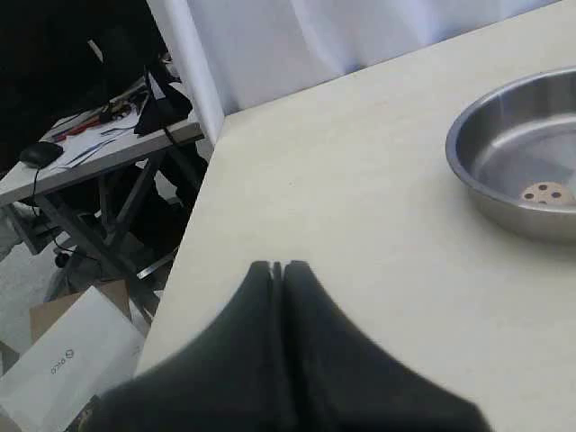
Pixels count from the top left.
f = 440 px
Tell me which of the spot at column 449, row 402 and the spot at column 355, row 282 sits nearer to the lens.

The spot at column 449, row 402

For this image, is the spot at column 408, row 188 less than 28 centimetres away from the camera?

No

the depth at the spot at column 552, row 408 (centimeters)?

23 centimetres

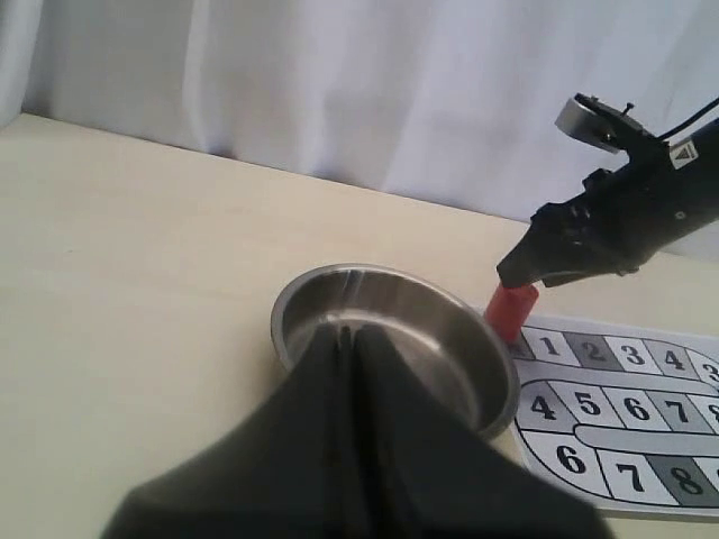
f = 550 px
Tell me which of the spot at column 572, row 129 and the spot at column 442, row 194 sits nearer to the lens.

The spot at column 572, row 129

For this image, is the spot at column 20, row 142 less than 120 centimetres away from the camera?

Yes

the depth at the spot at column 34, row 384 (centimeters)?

33 centimetres

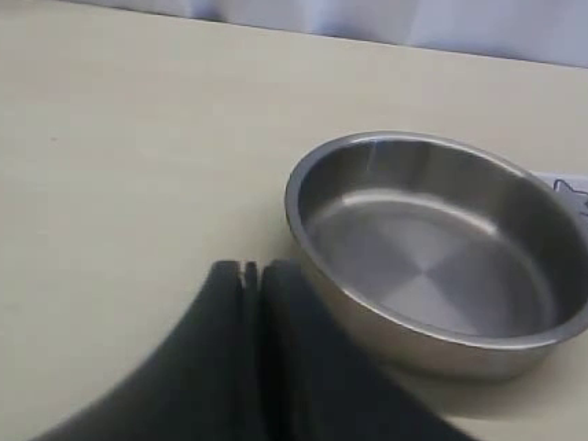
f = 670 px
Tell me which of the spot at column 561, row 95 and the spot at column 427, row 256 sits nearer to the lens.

The spot at column 427, row 256

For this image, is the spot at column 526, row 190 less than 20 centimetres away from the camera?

No

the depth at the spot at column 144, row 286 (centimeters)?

37 centimetres

